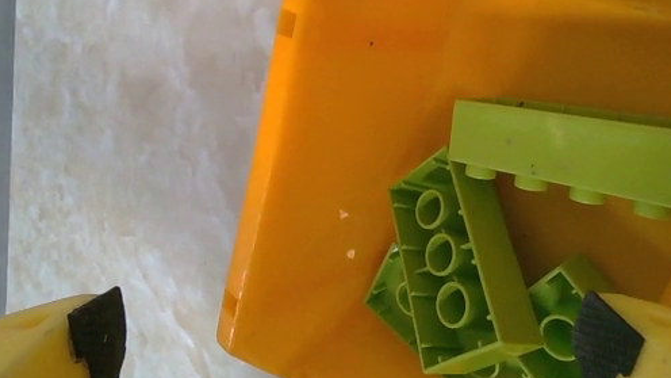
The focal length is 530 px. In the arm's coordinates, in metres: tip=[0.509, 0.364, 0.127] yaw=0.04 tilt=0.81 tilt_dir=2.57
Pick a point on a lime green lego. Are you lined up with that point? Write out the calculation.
Lime green lego: pixel (601, 153)
Spot straight below the gripper: (558, 221)
Gap right in the image ~ 0.021 m
Gap up in the image ~ 0.026 m
Image right, in the arm's axes = (cos(yaw), sin(yaw)) = (cos(0.04), sin(0.04)) = (0.999, 0.040)
Image up, in the arm's axes = (-sin(yaw), cos(yaw)) = (-0.040, 0.999)
Move = gap right * image right + gap up * image up = 0.021 * (0.999, 0.040) + 0.026 * (-0.040, 0.999) = (0.020, 0.027) m
Target = tip + move = (0.509, 0.364) + (0.020, 0.027) = (0.529, 0.391) m
Length of the move = sqrt(0.020**2 + 0.027**2) = 0.034 m
Lined up (within 0.02 m)? 0.034 >= 0.02, so no
